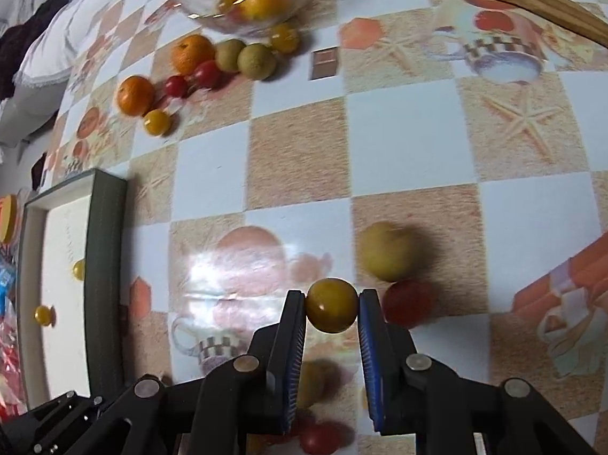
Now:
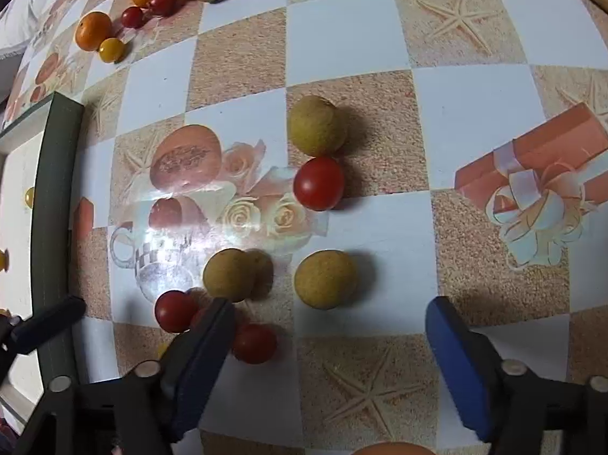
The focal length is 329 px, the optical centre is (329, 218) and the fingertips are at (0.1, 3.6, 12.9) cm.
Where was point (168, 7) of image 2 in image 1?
[214, 80]
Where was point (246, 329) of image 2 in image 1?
[313, 430]
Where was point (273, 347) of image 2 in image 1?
[336, 443]
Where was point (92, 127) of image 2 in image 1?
[142, 206]
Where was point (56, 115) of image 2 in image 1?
[99, 192]
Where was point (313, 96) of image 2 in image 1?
[379, 213]
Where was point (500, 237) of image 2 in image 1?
[547, 353]
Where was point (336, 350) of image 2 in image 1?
[393, 445]
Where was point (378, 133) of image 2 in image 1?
[443, 254]
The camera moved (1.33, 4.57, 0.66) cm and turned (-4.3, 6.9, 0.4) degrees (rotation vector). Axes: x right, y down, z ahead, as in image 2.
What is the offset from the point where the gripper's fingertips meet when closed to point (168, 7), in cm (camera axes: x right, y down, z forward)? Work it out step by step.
Same point in image 1: (214, 80)
Lens distortion: too large to triangulate
Depth by eye ≈ 19.1 cm
Right of the camera ≈ -12.4 cm
Down from the camera ≈ -16.2 cm
Offset = (right, down, depth) - fingertips = (-12.4, -16.2, 19.1) - (0.1, 3.6, 12.9) = (-12.5, -19.8, 6.2) cm
Between the fingers? no
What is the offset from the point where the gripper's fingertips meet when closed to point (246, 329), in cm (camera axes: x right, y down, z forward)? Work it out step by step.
Same point in image 1: (313, 430)
Lens distortion: too large to triangulate
Depth by eye ≈ 13.9 cm
Right of the camera ≈ -3.8 cm
Down from the camera ≈ 5.0 cm
Offset = (right, down, depth) - fingertips = (-3.8, 5.0, 13.9) - (0.1, 3.6, 12.9) = (-3.9, 1.4, 1.0) cm
Between the fingers? maybe
